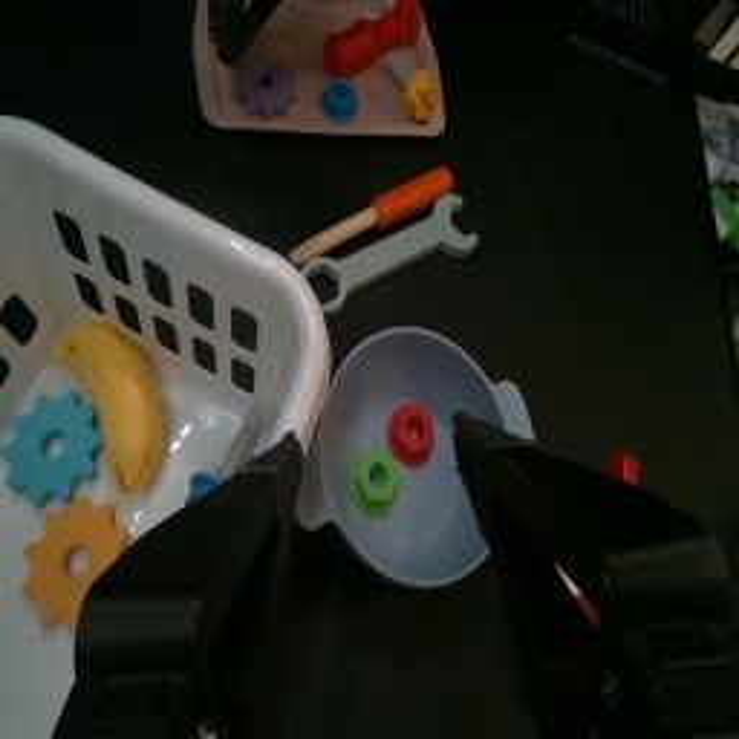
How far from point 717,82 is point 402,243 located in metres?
0.397

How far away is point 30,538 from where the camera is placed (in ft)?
0.797

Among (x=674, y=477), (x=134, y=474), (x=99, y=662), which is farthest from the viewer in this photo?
(x=674, y=477)

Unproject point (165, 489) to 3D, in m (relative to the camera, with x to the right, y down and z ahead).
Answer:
(-0.120, 0.051, 0.264)

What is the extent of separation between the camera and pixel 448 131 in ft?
1.282

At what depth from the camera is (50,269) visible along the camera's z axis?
9.88 inches

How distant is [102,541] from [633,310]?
400mm

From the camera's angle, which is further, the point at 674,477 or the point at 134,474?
the point at 674,477

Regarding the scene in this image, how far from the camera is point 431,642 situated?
0.268 m

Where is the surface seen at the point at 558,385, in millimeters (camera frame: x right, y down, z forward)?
(140, 7, 337)

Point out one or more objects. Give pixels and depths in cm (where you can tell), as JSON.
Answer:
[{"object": "blue gear", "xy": [50, 448], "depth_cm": 25.8}, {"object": "pink tray", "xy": [318, 73], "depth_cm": 37.8}, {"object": "orange gear", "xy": [76, 564], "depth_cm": 24.3}, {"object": "red nut", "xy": [411, 431]}, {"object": "gray wrench", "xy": [391, 235], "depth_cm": 34.7}, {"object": "grey bowl", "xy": [463, 552]}]

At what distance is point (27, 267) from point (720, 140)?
599 mm

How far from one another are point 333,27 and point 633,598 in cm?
42.2

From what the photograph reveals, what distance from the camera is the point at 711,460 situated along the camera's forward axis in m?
0.344

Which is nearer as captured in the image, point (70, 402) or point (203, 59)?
point (70, 402)

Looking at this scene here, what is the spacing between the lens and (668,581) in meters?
0.072

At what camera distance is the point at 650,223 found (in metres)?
0.405

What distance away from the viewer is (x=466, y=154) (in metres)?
0.387
